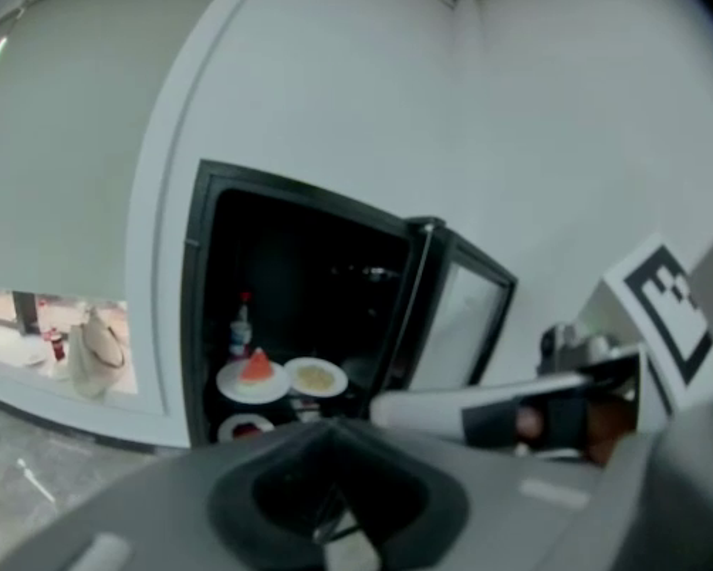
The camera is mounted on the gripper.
Q1. For this image, is the camera closer to the spot at column 357, row 191 or not, when compared with the spot at column 243, row 375? True or false?
A1. false

Q2. Along the viewing direction, how far away is the spot at column 497, row 173? Answer in a sentence.
A2. The spot at column 497, row 173 is at a depth of 64.2 cm.

Q3. From where this photo was taken, how far away is the spot at column 257, row 294? Answer in a sentence.
A3. Looking through the camera, the spot at column 257, row 294 is about 56.3 cm away.

Q4. How far does the camera sit from the spot at column 243, row 317? Answer in a sentence.
A4. By my estimate, the spot at column 243, row 317 is 51.4 cm from the camera.

Q5. Please report the distance between the lens and the spot at column 475, row 397. Answer in a sentence.
A5. In camera coordinates, the spot at column 475, row 397 has a depth of 7.7 cm.

Q6. How far is the spot at column 257, row 294 to the spot at column 357, row 191? Answer in a sentence.
A6. The distance separating the spot at column 257, row 294 and the spot at column 357, row 191 is roughly 45.4 cm.

Q7. Could you estimate how far the spot at column 199, row 337 is from the camera? Answer in a sentence.
A7. By my estimate, the spot at column 199, row 337 is 24.7 cm from the camera.

Q8. Estimate the distance that separates the spot at column 243, row 375 and the spot at column 199, row 337. Answer in a sentence.
A8. distance from the spot at column 243, row 375 to the spot at column 199, row 337 is roughly 14.1 cm

